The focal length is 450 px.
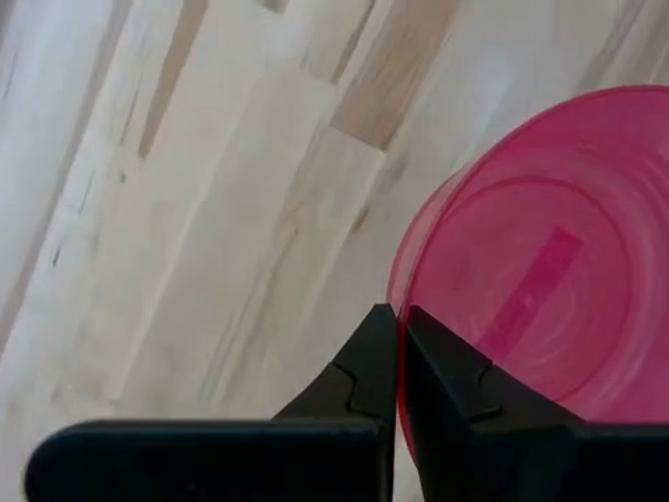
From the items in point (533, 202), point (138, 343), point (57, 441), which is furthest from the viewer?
point (138, 343)

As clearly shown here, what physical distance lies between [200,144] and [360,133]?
99 millimetres

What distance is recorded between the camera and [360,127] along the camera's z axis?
26.6cm

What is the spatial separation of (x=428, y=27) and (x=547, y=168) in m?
0.159

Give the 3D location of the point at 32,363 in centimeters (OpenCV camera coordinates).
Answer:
(-20.8, 7.8, 31.7)

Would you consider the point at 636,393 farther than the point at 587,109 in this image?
Yes

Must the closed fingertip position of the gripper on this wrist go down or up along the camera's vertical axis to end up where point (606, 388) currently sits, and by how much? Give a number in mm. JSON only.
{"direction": "down", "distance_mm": 25}

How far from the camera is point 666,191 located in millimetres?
127

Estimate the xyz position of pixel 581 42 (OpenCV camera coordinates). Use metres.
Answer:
(0.136, -0.115, 0.242)

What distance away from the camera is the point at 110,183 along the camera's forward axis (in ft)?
0.963

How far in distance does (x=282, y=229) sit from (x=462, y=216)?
16.0 cm

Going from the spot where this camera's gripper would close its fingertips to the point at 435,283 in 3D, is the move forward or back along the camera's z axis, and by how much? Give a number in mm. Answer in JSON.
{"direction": "forward", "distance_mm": 30}

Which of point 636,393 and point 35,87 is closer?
point 636,393

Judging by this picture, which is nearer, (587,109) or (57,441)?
(57,441)

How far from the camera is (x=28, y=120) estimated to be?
297 mm

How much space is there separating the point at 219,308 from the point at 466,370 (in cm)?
24.1

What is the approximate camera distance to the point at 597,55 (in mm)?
241

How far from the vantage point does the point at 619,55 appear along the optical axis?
0.239m

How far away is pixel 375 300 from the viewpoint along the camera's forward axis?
0.905ft

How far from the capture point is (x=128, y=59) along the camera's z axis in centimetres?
28.3

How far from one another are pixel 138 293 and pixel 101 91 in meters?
0.129

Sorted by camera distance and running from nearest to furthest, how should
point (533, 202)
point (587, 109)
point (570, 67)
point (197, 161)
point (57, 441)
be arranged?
point (57, 441) < point (587, 109) < point (533, 202) < point (570, 67) < point (197, 161)

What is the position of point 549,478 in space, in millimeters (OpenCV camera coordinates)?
(19, 20, 38)

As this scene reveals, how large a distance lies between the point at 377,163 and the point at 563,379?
162 millimetres

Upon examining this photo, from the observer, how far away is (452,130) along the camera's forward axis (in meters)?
0.258

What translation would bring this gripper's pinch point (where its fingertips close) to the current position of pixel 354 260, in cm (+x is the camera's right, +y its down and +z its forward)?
(-0.3, -1.5, 16.6)

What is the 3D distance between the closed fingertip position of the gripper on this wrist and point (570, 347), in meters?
0.074
